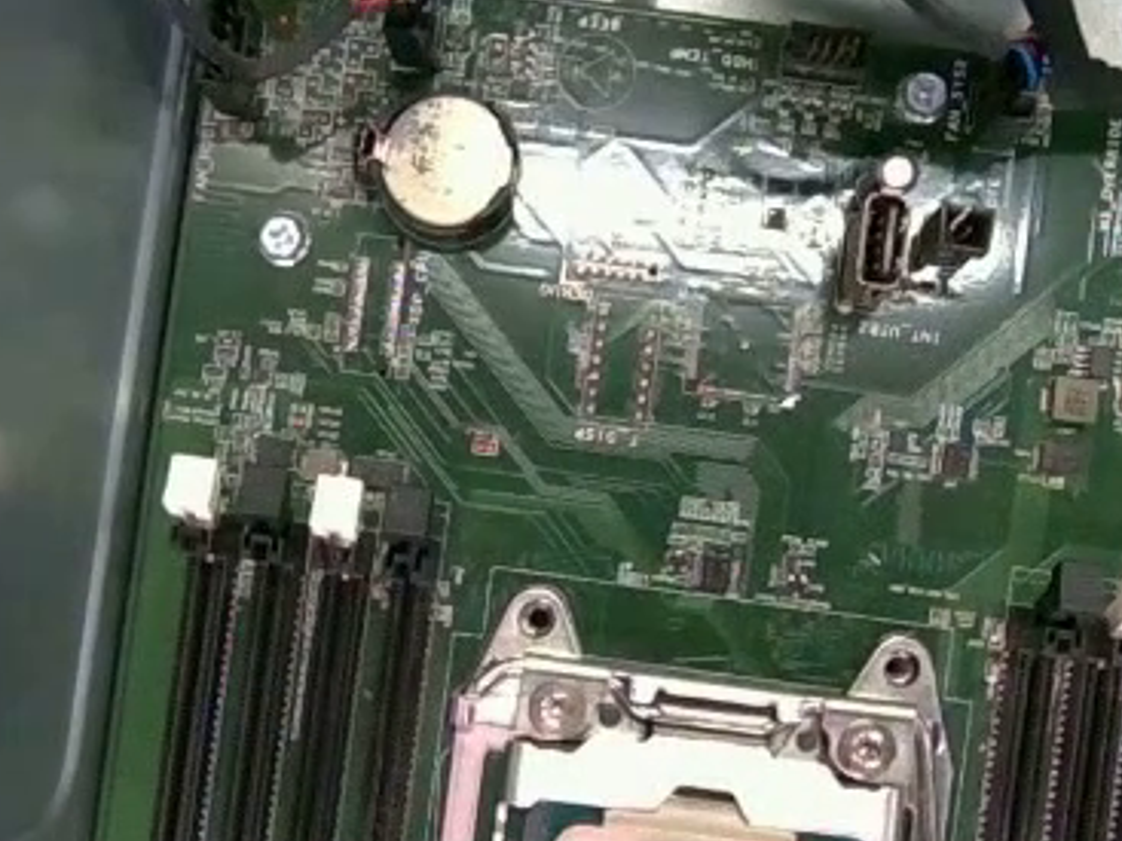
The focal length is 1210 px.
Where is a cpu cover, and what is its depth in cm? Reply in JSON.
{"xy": [664, 726], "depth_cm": 17.9}
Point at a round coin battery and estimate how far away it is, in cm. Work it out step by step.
Location: (441, 163)
Edge pixels: (426, 246), (456, 93)
Size in the image = √((456 - 426)² + (246 - 93)²) = 156 px
Physical size ≈ 2.3 cm
Distance from the camera = focal length × physical size / size in the image = 1210 × 2.3 / 156 = 17.8 cm
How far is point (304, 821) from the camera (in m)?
0.182
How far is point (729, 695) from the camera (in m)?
0.179
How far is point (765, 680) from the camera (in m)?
0.184
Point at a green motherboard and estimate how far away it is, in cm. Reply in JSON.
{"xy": [619, 396], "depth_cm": 18.6}
